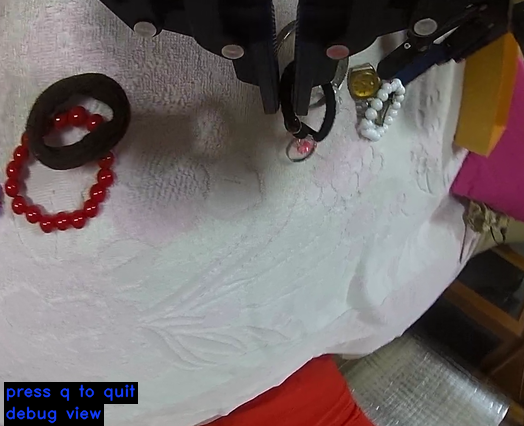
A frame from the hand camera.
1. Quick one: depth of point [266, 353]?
The depth is 34.7cm.
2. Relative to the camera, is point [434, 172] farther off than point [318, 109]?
Yep.
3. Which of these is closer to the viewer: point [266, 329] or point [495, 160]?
Point [266, 329] is nearer.
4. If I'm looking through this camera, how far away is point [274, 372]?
It's 41.1cm away.
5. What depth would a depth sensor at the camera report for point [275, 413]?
It's roughly 53.0cm from the lens.
